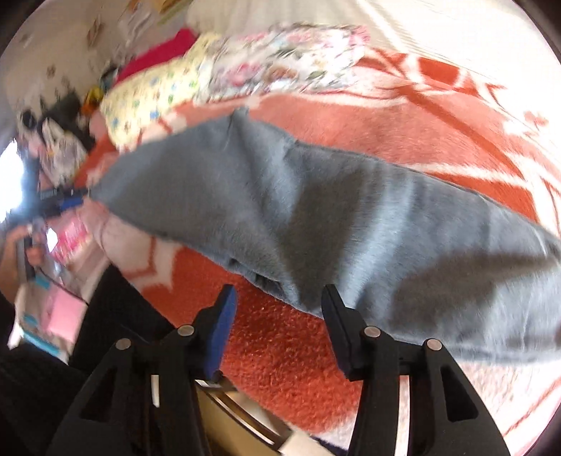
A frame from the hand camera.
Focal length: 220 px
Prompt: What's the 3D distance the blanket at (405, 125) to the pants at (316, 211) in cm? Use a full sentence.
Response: A straight line from the blanket at (405, 125) to the pants at (316, 211) would be 22.1 centimeters long.

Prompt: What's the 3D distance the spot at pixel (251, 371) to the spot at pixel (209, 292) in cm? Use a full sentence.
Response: The actual distance between the spot at pixel (251, 371) and the spot at pixel (209, 292) is close to 9.3 centimeters.

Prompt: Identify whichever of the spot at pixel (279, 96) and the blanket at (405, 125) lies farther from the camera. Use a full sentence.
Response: Out of the spot at pixel (279, 96) and the blanket at (405, 125), the one further from the camera is the spot at pixel (279, 96).

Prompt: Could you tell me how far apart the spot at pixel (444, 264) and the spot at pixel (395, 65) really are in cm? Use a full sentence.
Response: Going straight from the spot at pixel (444, 264) to the spot at pixel (395, 65) covers 55.0 centimeters.

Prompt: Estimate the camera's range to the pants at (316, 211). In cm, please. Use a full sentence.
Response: Along the camera's viewing axis, the pants at (316, 211) is 20.7 centimeters out.

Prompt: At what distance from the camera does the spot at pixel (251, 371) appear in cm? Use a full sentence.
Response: In camera coordinates, the spot at pixel (251, 371) has a depth of 15.3 centimeters.

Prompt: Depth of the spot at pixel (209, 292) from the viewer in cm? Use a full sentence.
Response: The camera is separated from the spot at pixel (209, 292) by 21.3 centimeters.

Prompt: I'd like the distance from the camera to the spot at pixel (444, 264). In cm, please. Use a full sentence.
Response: The spot at pixel (444, 264) lies at roughly 13.6 centimeters from the camera.

